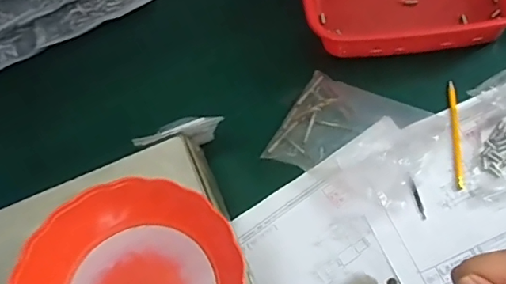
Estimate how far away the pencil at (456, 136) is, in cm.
66.6
